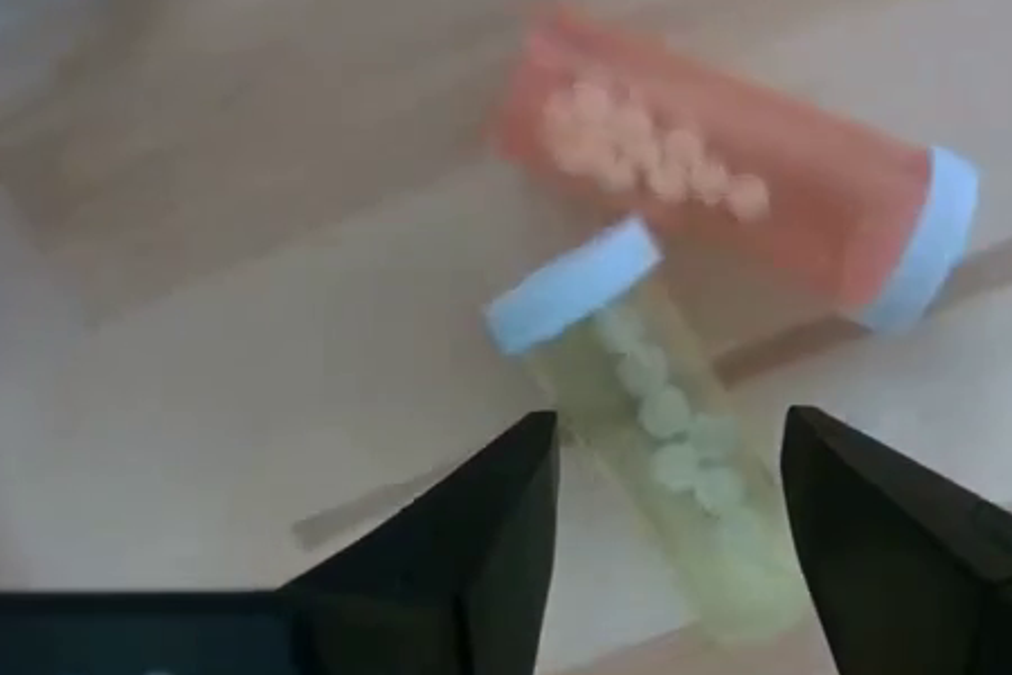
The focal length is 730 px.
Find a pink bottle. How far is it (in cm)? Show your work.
Pixel: (666, 140)
Edges: (511, 89), (960, 258)
Span in the image = sqrt((960 - 511)**2 + (258 - 89)**2) = 480 px
Real span ~ 7.0 cm
Distance = focal length * real span / span in the image = 730 * 7.0 / 480 = 10.6 cm
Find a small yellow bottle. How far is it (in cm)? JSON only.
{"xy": [585, 320], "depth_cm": 10.9}
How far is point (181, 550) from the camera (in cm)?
12.7
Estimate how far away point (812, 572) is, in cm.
9.3
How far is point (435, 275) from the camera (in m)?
0.12
